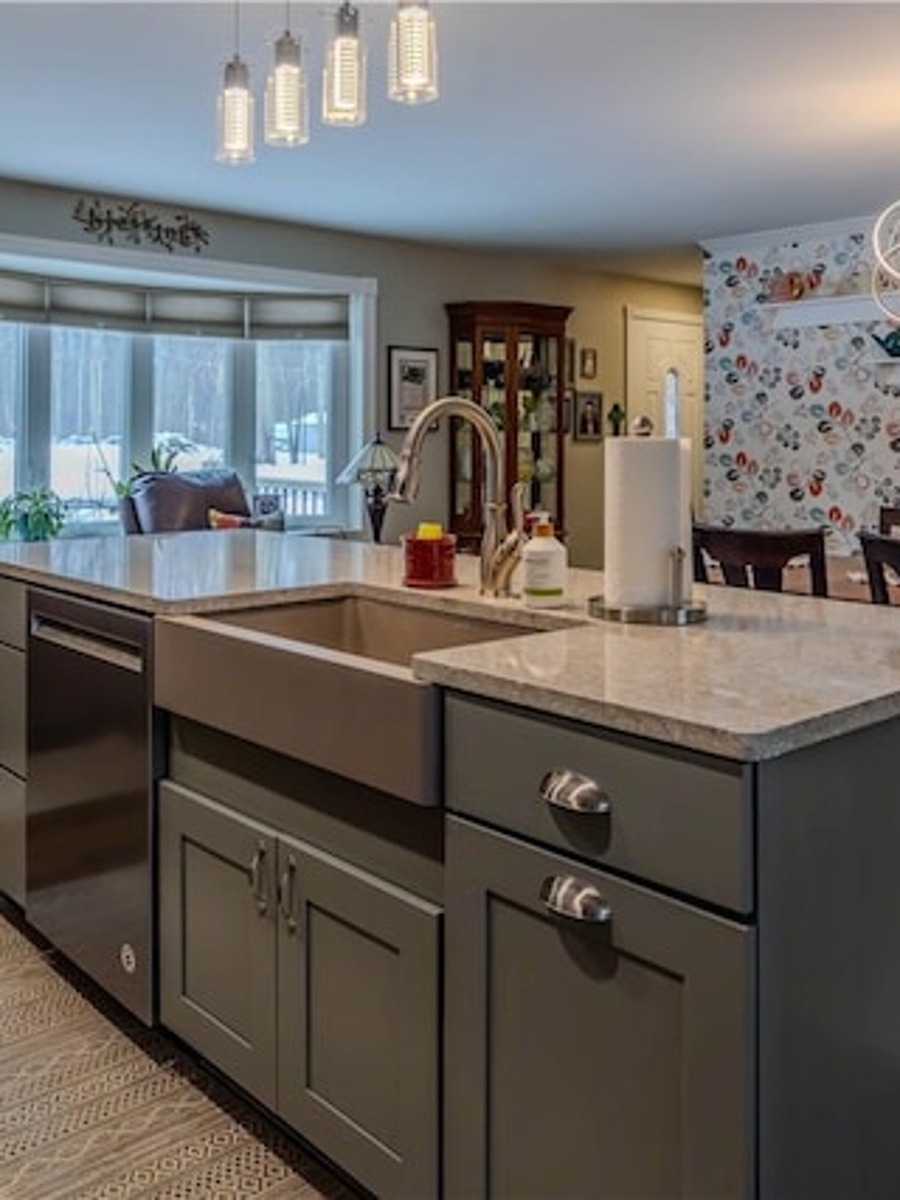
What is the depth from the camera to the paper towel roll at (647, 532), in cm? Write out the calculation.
Edges: (647, 437), (646, 608)
Actual span across the line of sight ≈ 26.8 cm
Apparent span = √((647 - 646)² + (608 - 437)²) = 171 px
Focal length ≈ 1150 px
Distance = focal length × actual span / apparent span = 1150 × 26.8 / 171 = 180.2 cm
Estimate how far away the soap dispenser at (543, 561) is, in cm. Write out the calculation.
Edges: (545, 518), (542, 605)
Actual span across the line of sight ≈ 15.5 cm
Apparent span = √((545 - 542)² + (605 - 518)²) = 87 px
Distance = focal length × actual span / apparent span = 1150 × 15.5 / 87 = 204.9 cm
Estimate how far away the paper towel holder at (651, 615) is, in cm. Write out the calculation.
Edges: (586, 603), (705, 603)
Actual span across the line of sight ≈ 18.9 cm
Apparent span = 705 - 586 = 119 px
Distance = focal length × actual span / apparent span = 1150 × 18.9 / 119 = 182.6 cm
